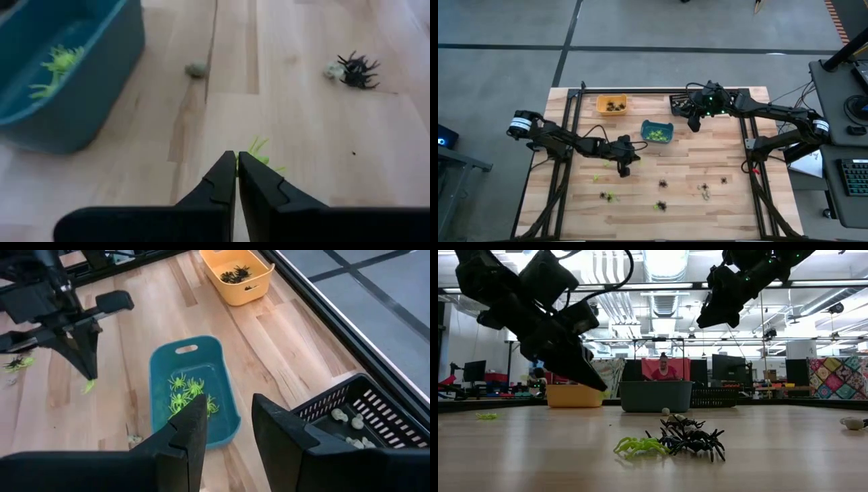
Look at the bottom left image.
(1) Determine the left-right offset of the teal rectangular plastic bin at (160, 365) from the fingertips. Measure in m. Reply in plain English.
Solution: The left/right gap between the gripper fingers and the teal rectangular plastic bin at (160, 365) measures 0.089 m to the left.
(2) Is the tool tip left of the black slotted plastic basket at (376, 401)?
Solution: Yes
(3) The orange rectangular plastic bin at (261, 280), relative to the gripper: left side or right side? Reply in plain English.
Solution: The lateral correction needed for the orange rectangular plastic bin at (261, 280) is to the right.
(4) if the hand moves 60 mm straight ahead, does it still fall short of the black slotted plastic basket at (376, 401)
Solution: Yes
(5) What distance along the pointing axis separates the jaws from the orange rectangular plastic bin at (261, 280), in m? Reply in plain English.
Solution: In the gripper's forward direction, the gap from the tips to the orange rectangular plastic bin at (261, 280) measures 0.322 m.
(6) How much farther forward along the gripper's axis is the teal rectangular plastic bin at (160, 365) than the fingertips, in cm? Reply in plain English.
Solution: For the fingertips to be even with the teal rectangular plastic bin at (160, 365), the arm must advance 21.0 cm.
